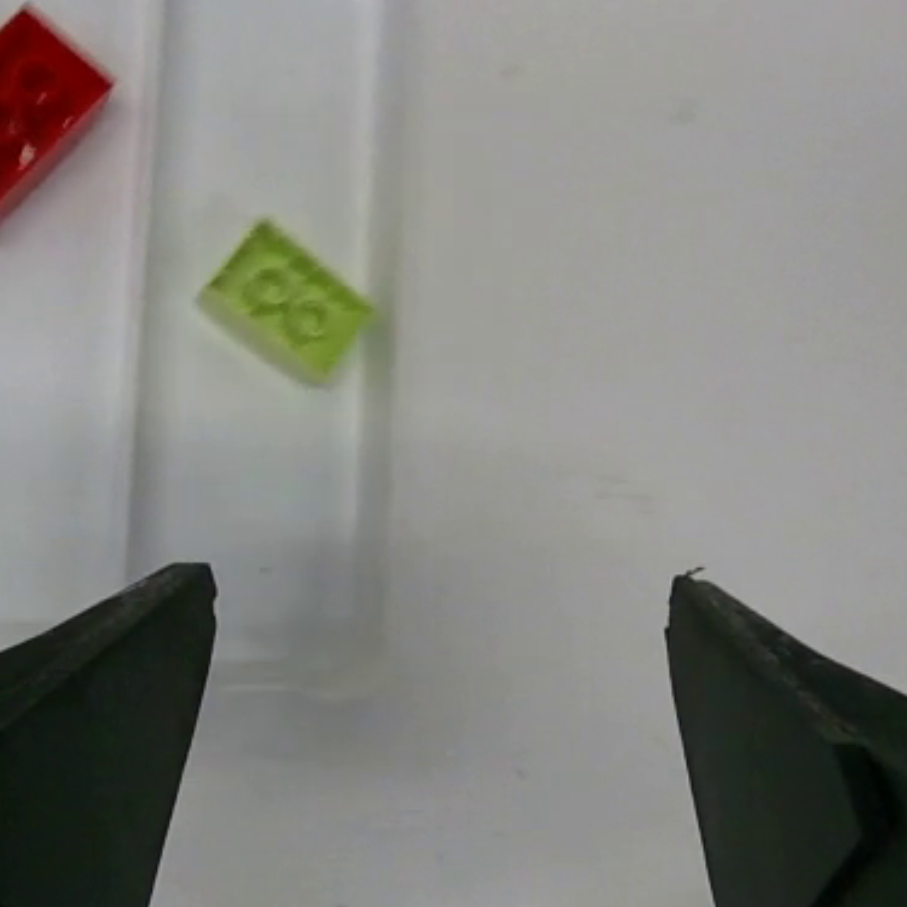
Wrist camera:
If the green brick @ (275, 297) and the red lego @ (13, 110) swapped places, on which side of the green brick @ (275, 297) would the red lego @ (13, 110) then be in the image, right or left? right
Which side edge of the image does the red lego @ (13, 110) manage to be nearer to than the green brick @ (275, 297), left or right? left
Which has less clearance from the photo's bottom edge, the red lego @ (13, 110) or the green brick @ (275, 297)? the green brick
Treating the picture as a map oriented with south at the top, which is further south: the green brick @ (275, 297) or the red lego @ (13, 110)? the red lego
